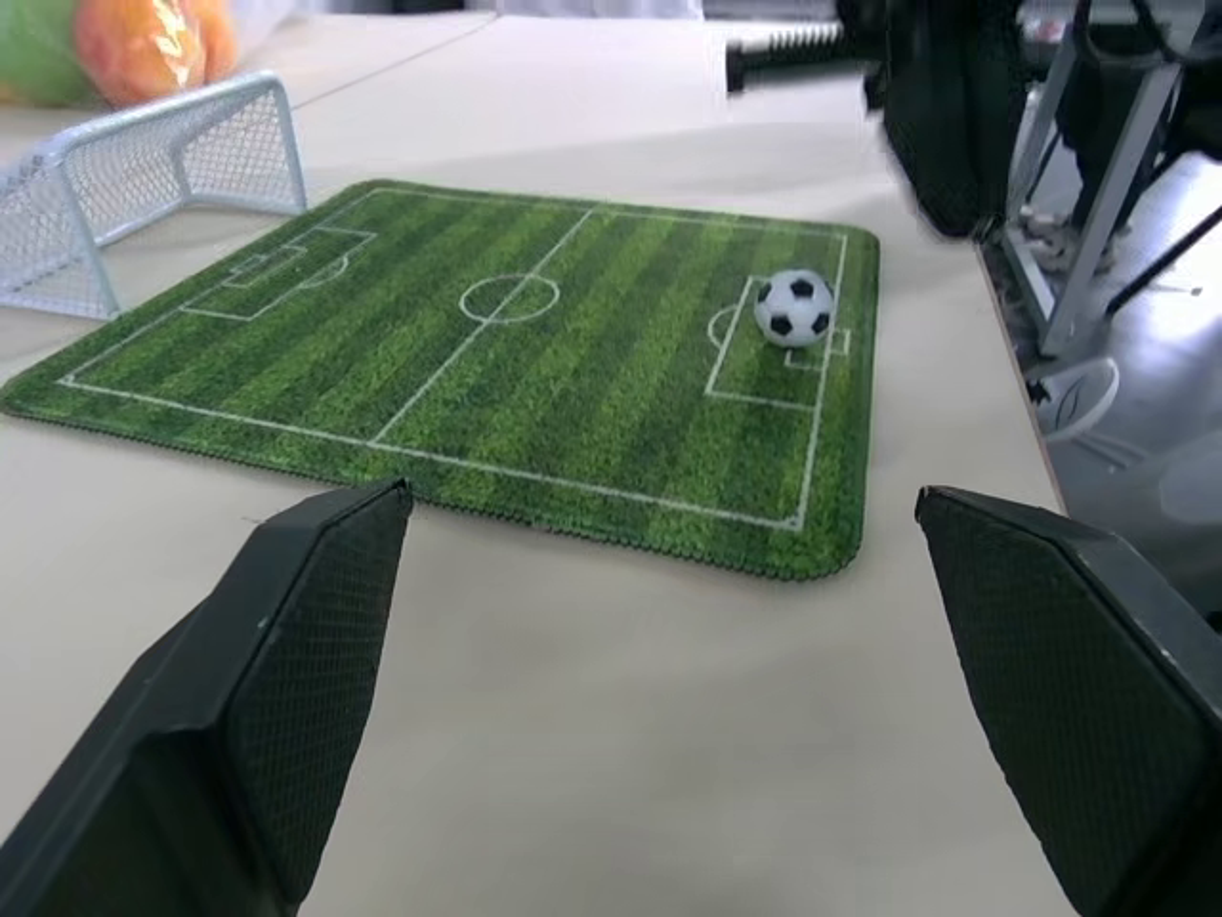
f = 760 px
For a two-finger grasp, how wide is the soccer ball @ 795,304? 2.1 cm
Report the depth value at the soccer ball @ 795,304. 21.0 cm
